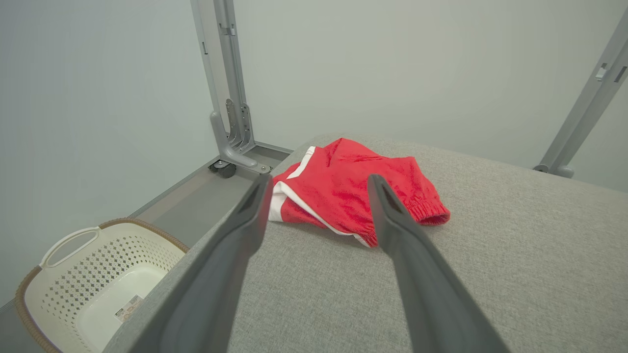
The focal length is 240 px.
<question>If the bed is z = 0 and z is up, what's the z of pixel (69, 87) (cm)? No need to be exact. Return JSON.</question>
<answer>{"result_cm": 11}</answer>
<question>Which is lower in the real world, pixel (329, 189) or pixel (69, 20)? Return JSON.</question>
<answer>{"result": "pixel (329, 189)"}</answer>
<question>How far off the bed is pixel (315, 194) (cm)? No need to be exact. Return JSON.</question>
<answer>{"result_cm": 4}</answer>
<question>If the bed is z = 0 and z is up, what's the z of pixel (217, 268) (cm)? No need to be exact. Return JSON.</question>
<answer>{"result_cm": 15}</answer>
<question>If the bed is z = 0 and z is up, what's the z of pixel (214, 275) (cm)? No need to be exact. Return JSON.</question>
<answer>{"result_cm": 15}</answer>
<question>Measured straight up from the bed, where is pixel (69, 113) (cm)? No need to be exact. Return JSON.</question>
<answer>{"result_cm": 6}</answer>
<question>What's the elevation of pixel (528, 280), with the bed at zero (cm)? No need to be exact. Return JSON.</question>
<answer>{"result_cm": 0}</answer>
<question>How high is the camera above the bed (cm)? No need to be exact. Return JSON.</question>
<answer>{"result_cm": 21}</answer>
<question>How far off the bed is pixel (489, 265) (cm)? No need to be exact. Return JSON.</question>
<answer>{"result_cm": 0}</answer>
